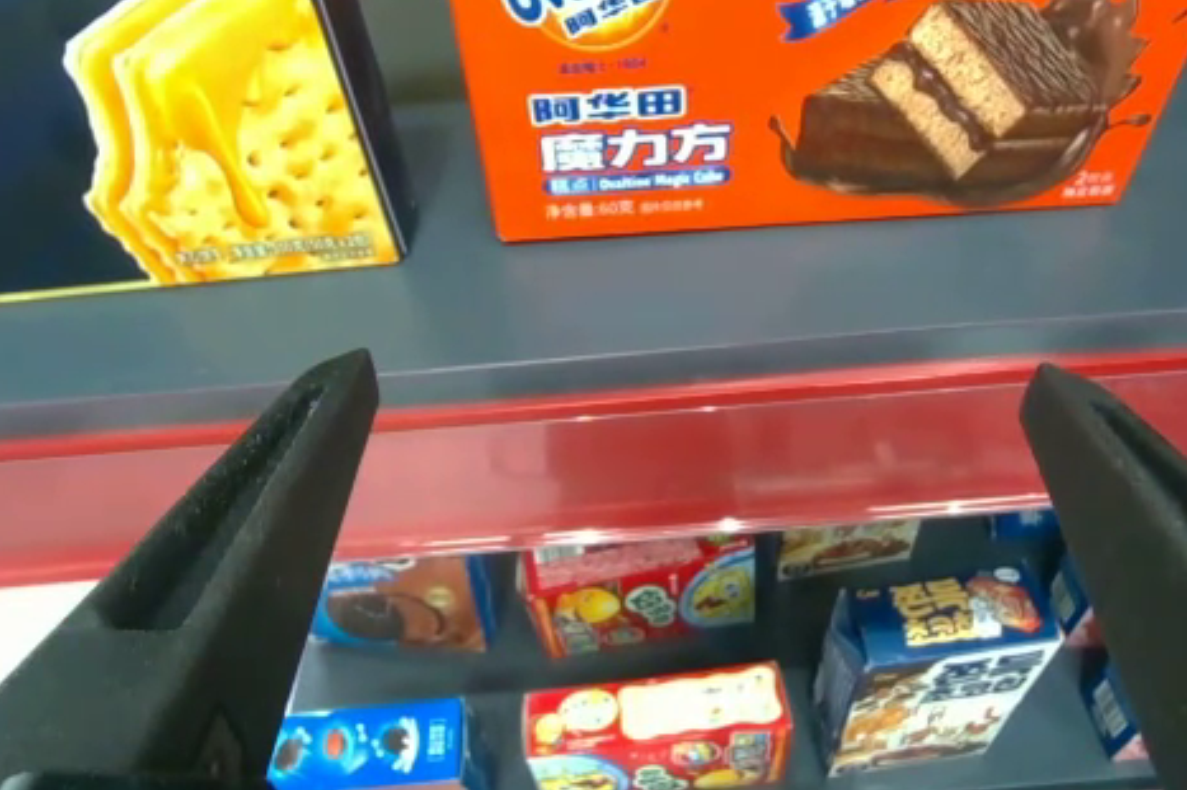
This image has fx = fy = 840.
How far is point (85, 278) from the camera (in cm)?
21.7
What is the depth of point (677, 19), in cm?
18.4
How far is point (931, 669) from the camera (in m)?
0.41
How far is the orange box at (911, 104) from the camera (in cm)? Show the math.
Physical size ~ 16.9 cm
Edges: (474, 104), (1162, 104)
Size in pixels = 1162 - 474 = 688 px
Depth = focal length * physical size / size in pixels = 840 * 16.9 / 688 = 20.6 cm
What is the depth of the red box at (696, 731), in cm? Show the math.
Physical size ~ 14.1 cm
Edges: (527, 753), (791, 719)
Size in pixels = sqrt((791 - 527)**2 + (753 - 719)**2) = 266 px
Depth = focal length * physical size / size in pixels = 840 * 14.1 / 266 = 44.5 cm
